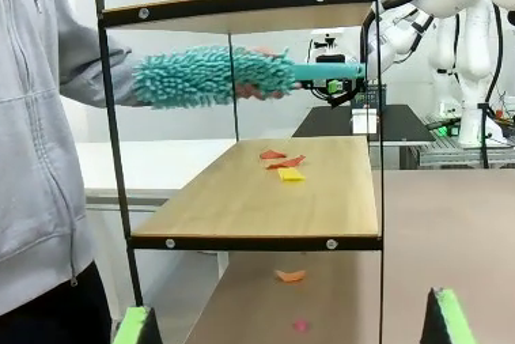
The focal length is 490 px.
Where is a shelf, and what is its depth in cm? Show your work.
Position in the image: (265, 204)
Edge pixels: (175, 193), (378, 193)
Size in pixels = 378 − 175 = 203 px
Physical size ≈ 19.6 cm
Distance = focal length × physical size ÷ size in pixels = 490 × 19.6 ÷ 203 = 47.3 cm
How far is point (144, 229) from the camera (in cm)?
39.1
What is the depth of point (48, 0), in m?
0.650
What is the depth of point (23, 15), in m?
0.566
